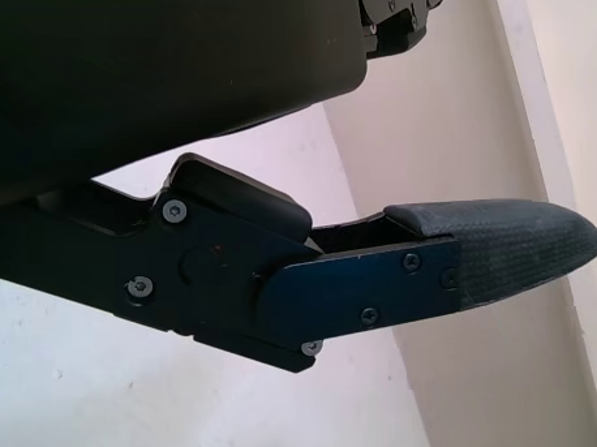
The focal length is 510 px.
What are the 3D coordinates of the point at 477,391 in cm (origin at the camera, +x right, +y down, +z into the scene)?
(21.9, 20.5, 62.3)

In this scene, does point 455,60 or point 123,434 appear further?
point 455,60

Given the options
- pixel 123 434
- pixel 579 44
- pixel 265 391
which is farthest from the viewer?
pixel 579 44

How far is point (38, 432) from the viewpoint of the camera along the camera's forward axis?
227mm

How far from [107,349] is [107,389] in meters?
0.019

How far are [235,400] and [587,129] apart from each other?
476mm

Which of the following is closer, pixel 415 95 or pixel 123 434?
pixel 123 434

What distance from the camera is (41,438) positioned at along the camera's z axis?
22.8cm

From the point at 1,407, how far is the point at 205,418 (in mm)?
128

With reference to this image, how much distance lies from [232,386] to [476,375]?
380mm

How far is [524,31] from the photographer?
0.466 meters

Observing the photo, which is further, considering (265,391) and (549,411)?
(549,411)

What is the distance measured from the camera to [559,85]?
54.8 centimetres

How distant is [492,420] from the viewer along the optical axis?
0.632 m

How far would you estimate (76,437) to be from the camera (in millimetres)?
243

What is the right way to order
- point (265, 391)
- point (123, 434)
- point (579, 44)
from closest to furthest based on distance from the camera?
point (123, 434) < point (265, 391) < point (579, 44)

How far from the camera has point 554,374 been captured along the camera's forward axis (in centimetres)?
58.7

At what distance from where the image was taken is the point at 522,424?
622 mm

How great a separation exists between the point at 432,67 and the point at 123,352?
0.409 metres

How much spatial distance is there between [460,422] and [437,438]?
0.039 meters

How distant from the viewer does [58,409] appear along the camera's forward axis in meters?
0.237

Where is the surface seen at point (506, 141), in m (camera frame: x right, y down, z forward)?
(0.218, -0.086, 0.521)

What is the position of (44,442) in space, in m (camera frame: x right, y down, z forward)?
(-0.109, 0.094, 0.229)
